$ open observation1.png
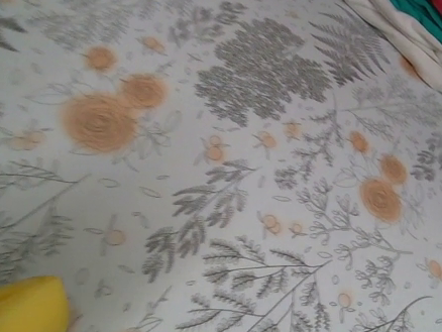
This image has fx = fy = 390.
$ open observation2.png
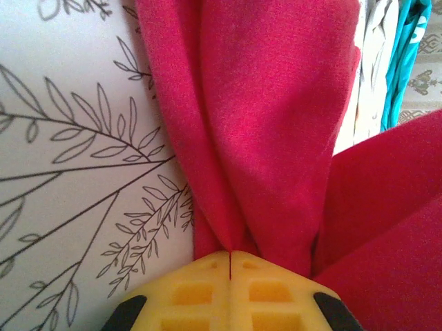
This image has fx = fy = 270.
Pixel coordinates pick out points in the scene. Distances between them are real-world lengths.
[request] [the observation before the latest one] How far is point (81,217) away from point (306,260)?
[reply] About 141 mm apart.
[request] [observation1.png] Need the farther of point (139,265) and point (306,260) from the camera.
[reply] Point (306,260) is the farther one.
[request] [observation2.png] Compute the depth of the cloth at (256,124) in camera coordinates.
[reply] It's 72 mm away.
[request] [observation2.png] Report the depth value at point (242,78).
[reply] I'd estimate 67 mm.
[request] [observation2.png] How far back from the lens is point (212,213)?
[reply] 79 mm.
